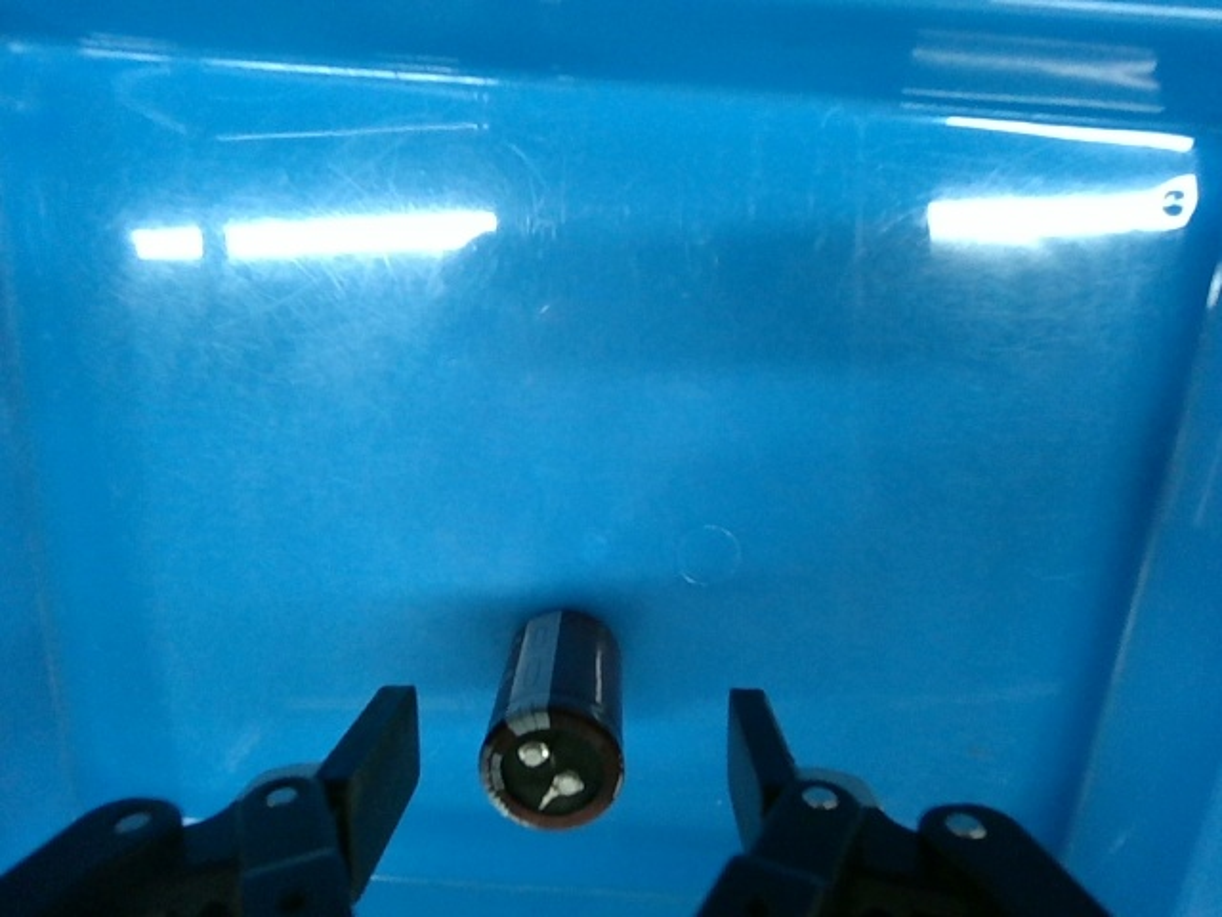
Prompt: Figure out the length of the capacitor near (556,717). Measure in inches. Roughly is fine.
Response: ~2 in

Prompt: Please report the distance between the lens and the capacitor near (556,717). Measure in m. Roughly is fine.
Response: ~0.15 m

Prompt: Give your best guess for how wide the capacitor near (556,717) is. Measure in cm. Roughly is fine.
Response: ~3 cm

